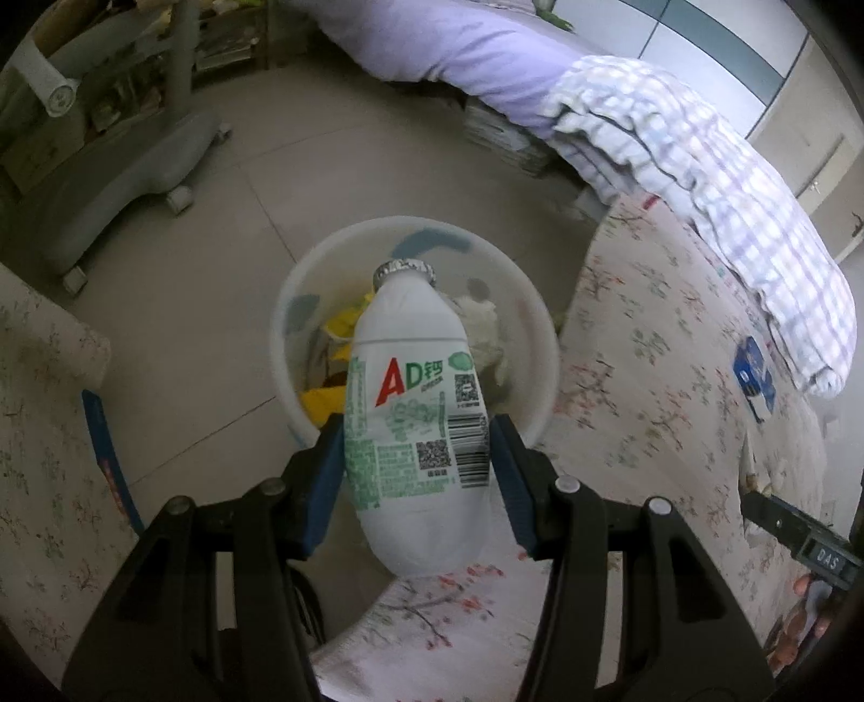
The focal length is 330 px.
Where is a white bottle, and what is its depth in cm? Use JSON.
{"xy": [412, 410], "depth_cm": 11.0}
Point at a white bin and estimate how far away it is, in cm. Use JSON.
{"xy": [540, 335], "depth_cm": 22.3}
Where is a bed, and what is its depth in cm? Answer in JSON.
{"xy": [658, 346], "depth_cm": 23.0}
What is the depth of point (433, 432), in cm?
10.8
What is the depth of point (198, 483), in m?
0.371
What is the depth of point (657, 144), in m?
0.314
